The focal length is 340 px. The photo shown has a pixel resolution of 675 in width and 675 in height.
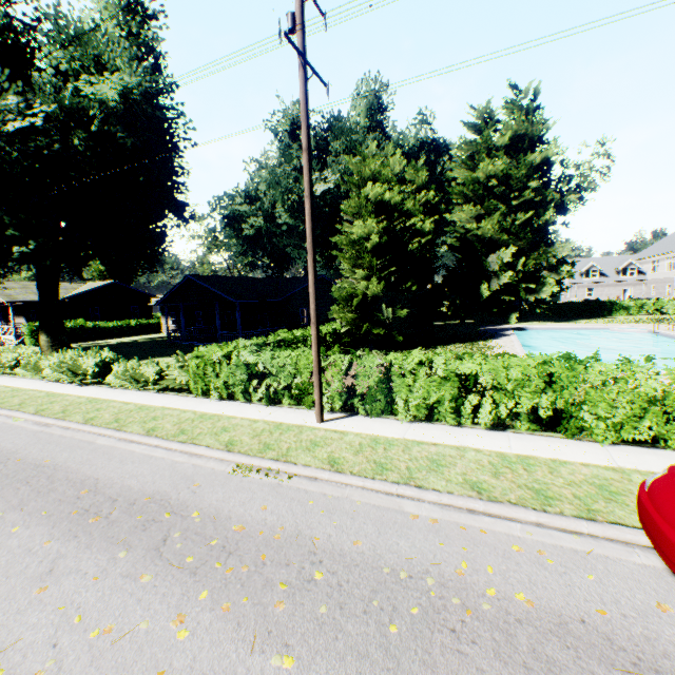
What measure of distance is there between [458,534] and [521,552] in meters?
0.79

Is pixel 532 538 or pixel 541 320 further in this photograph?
pixel 541 320

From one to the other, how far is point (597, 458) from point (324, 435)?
5605mm

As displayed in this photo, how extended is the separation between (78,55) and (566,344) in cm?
4093

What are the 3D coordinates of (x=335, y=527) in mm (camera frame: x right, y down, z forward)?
(-23, 2827, 5012)

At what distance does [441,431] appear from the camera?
8.11 metres

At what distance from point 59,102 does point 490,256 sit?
35.8m

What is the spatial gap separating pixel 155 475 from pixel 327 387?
4626mm

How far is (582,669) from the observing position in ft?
9.87

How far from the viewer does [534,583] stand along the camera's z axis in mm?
3914

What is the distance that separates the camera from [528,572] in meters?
4.08

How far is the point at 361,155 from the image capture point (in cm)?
2025

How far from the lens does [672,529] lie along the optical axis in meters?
3.73

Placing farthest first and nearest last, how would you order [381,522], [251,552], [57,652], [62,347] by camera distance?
[62,347], [381,522], [251,552], [57,652]

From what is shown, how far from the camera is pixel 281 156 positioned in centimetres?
3981

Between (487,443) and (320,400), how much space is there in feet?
13.5

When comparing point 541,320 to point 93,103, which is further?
point 541,320

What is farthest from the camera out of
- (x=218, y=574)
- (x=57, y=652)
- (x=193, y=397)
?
(x=193, y=397)

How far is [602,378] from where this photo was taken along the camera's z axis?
6977 millimetres

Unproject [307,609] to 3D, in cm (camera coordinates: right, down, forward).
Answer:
(-33, 298, 371)

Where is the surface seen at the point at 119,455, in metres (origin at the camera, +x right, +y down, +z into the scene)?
(-5.04, 2.72, 7.82)

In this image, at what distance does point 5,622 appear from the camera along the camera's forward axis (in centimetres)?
368

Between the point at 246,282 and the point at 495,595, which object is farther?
the point at 246,282
